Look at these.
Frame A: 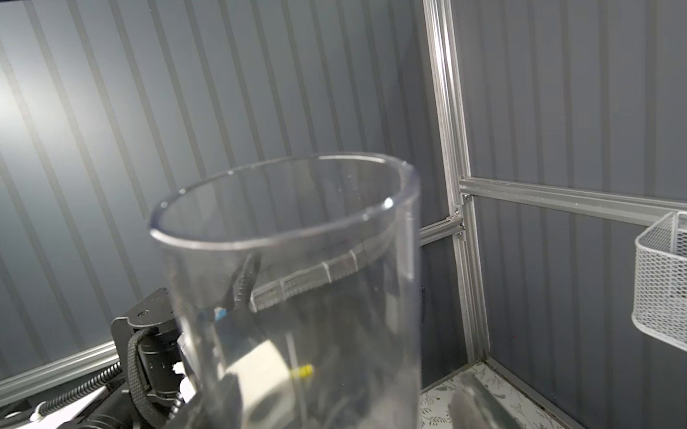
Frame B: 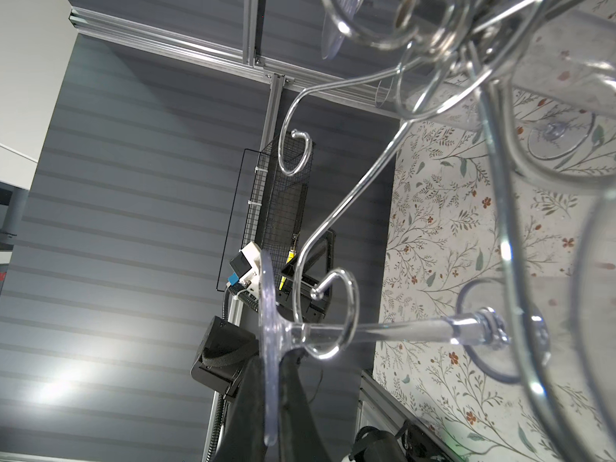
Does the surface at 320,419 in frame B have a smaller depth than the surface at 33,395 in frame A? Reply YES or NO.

NO

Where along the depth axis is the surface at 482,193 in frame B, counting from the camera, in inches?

18.9 in

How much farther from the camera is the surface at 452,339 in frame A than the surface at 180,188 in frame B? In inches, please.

10.0 in

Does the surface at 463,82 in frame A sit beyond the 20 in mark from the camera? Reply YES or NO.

YES

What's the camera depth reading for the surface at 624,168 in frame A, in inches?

19.0 in

